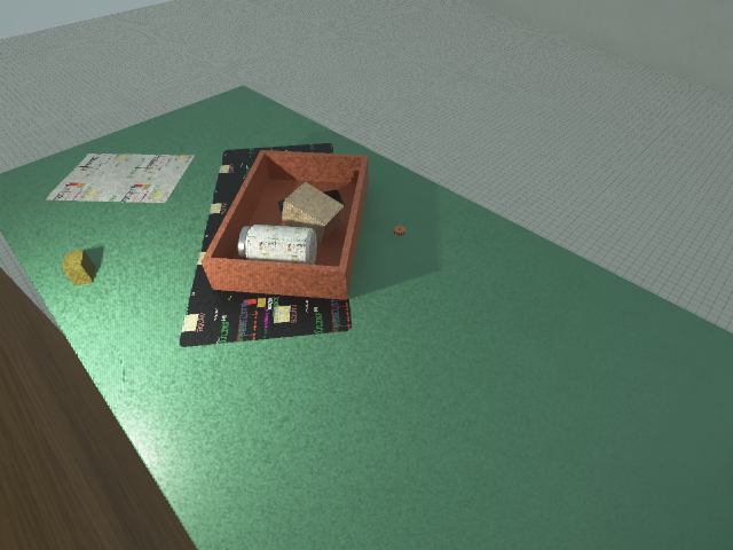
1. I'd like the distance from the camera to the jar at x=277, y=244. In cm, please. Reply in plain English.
That's 77.1 centimetres.
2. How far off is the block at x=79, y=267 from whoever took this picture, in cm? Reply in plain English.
About 78.2 centimetres from the camera.
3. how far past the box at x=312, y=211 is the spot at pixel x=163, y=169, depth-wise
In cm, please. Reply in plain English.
Something like 24.8 centimetres.
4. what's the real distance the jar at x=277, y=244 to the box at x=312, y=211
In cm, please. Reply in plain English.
~11.2 centimetres
